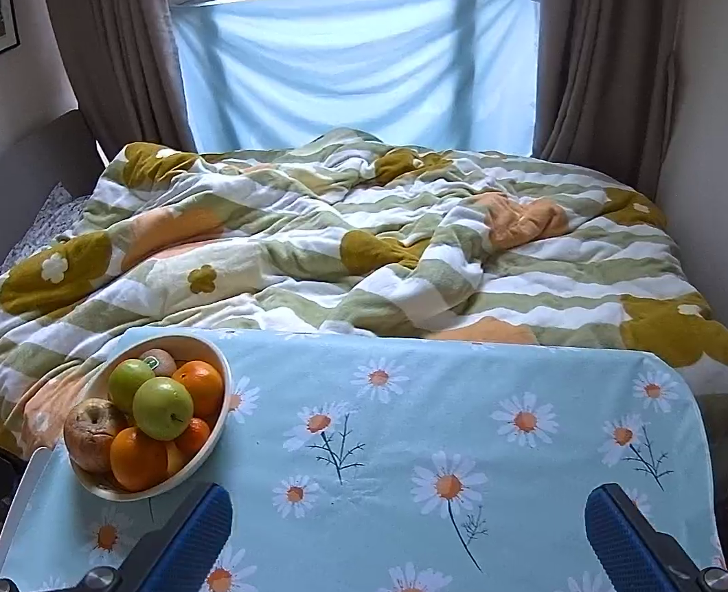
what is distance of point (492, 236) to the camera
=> 34 inches
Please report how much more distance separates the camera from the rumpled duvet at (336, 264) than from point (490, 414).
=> 19 inches
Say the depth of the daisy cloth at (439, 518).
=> 12 inches
